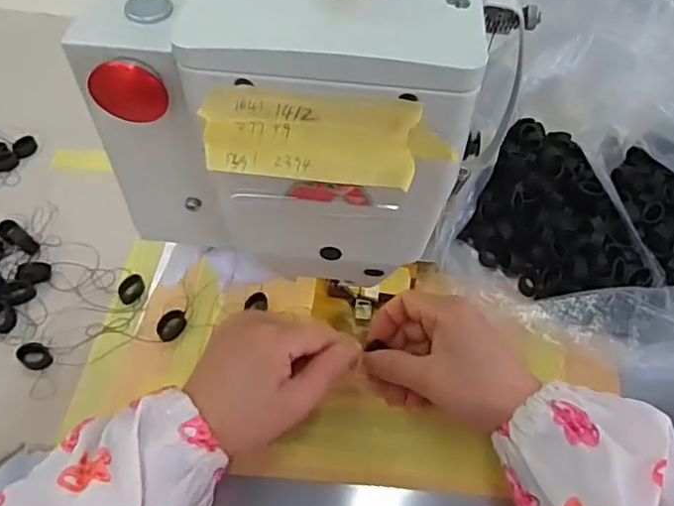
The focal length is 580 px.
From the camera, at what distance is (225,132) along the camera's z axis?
22.3 cm

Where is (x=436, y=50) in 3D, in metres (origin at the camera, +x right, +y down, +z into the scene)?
(0.036, -0.072, 0.198)

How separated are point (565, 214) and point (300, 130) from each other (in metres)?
0.311

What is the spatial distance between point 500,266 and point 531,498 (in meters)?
0.180

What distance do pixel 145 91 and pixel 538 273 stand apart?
32.2cm

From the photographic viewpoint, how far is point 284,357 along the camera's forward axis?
0.343m

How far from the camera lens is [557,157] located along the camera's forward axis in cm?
46.8

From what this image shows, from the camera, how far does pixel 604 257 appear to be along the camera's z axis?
1.380 feet

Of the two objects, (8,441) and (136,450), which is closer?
(136,450)

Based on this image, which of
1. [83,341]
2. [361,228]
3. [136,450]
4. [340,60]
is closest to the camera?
[340,60]

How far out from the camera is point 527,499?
31.4 cm

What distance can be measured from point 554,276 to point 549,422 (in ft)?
0.471

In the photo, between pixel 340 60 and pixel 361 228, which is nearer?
pixel 340 60

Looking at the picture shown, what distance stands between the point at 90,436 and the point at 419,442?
0.191m

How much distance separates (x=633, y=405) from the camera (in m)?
0.314

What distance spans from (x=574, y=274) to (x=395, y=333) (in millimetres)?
143

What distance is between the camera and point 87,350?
1.349 ft

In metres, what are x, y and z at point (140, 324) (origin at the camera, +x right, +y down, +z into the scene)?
(-0.135, 0.048, 0.421)

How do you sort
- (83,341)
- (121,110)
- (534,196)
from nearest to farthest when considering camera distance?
1. (121,110)
2. (83,341)
3. (534,196)

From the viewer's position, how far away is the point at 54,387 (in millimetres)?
394

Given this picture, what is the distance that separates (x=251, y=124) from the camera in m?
0.221

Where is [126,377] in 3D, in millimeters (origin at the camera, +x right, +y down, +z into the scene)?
(-136, 79, 399)
